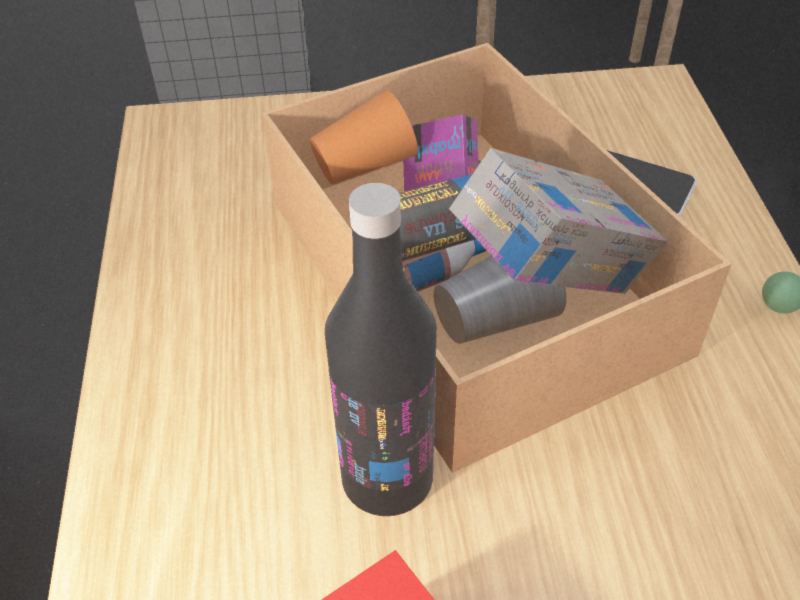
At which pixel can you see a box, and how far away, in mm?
[442, 151], 890 mm

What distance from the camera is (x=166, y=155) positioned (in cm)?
103.9

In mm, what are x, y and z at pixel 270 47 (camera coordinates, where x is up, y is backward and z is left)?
(593, -2129, 304)

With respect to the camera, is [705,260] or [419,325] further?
[705,260]

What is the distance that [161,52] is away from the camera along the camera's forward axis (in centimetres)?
210.7

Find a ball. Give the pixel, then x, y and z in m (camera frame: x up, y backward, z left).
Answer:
(782,292), at (0.007, -0.837, -0.353)

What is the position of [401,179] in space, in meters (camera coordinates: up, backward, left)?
(0.133, -1.000, -0.002)

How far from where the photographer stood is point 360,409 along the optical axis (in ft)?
2.037

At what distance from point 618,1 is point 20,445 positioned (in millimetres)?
1936

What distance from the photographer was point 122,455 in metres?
0.766

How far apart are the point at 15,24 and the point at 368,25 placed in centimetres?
97.7

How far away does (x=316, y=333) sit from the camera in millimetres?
854

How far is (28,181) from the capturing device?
2047 mm

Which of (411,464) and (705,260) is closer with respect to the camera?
(411,464)

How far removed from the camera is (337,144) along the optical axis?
851mm

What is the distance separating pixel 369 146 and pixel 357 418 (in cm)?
31.8

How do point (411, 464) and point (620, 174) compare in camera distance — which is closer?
point (411, 464)

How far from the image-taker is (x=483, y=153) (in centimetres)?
102.8

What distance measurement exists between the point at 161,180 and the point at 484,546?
0.555 meters
